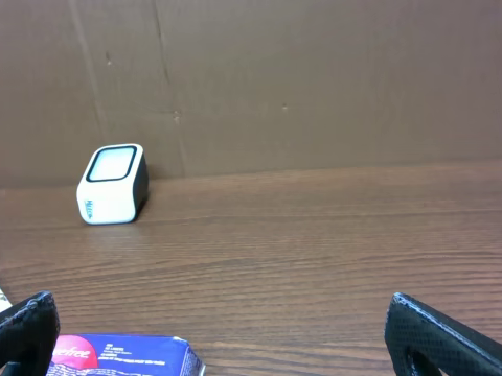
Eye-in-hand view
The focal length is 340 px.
Question: Must the end effector translate rightward to align with the purple pack? (yes/no)
Answer: No

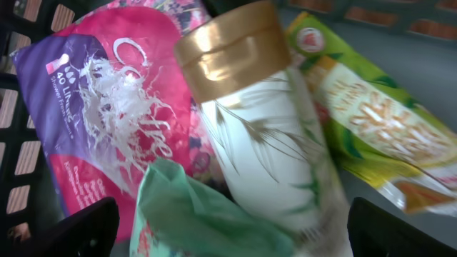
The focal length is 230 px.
Question: Must the end effector translate rightward to align with the yellow-green packet? (yes/no)
Answer: Yes

